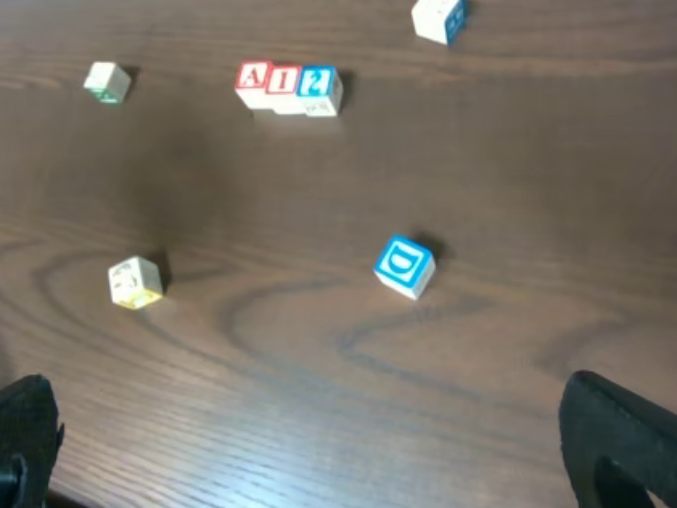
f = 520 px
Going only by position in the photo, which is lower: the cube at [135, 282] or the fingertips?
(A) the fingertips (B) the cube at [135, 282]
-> A
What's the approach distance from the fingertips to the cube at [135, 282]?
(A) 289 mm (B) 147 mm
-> A
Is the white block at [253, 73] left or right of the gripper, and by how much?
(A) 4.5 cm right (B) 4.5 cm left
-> B
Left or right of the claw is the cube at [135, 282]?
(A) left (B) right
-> A
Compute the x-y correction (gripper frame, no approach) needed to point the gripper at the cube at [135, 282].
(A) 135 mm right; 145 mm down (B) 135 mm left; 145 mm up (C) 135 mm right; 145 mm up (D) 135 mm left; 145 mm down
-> D
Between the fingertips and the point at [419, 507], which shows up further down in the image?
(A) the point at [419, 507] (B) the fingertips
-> A
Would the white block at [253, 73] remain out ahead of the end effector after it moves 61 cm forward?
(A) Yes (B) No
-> B
